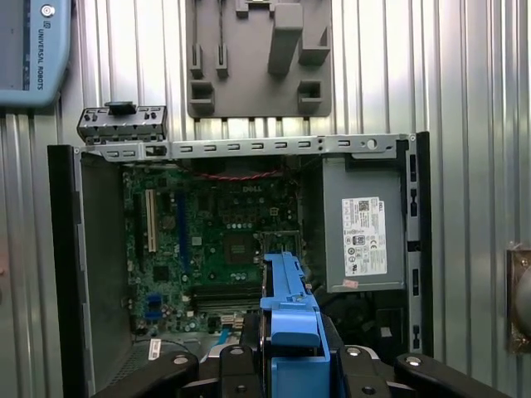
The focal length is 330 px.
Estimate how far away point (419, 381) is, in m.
0.099
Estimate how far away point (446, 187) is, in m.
0.487
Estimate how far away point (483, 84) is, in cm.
48.6
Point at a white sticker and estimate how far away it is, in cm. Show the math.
Location: (363, 213)
Edge pixels: (362, 198), (366, 274)
Size in pixels = sqrt((366 - 362)^2 + (274 - 198)^2) = 76 px
Real size ≈ 7.6 cm
Distance = focal length * real size / size in pixels = 330 * 7.6 / 76 = 33.0 cm
